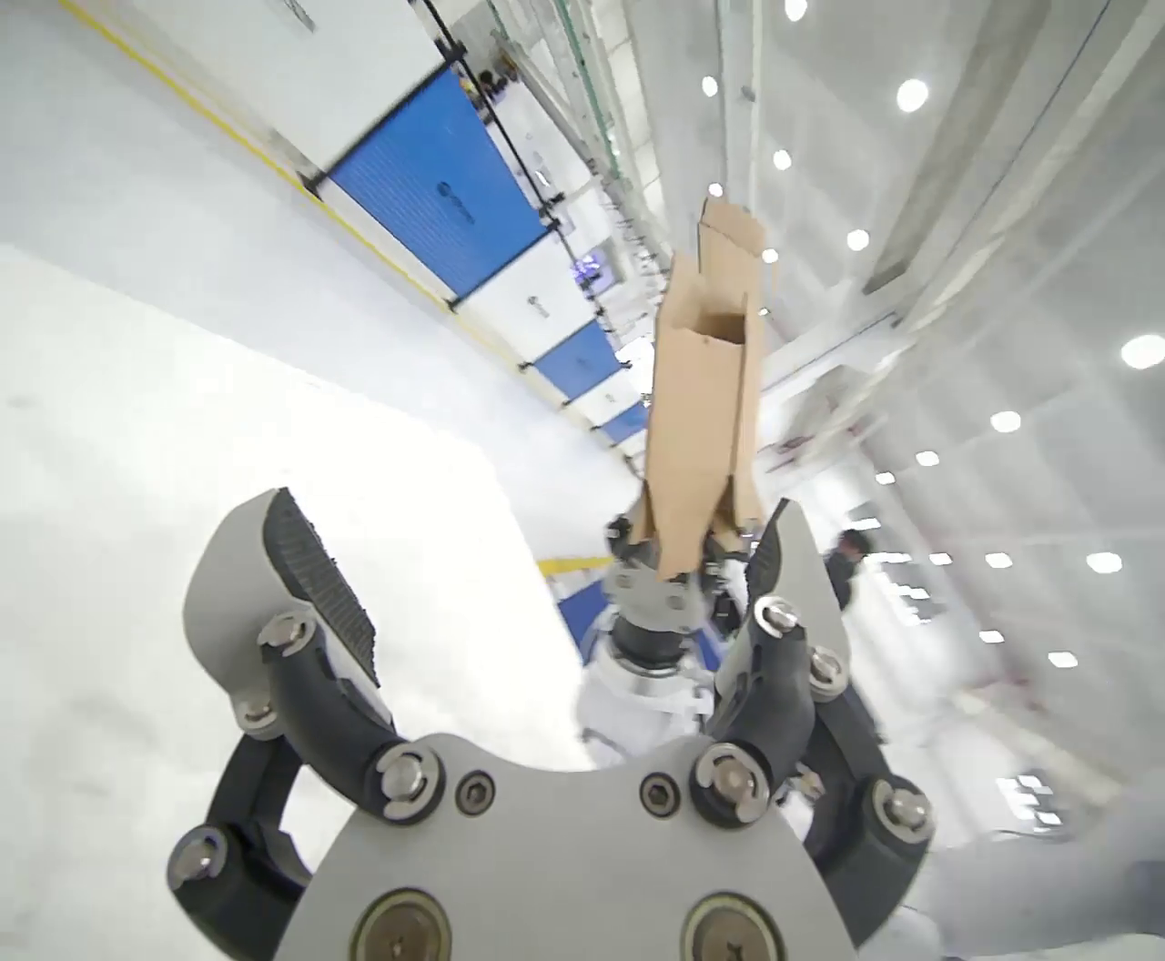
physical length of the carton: 23 cm.
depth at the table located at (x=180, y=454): 30 cm.
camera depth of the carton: 24 cm.
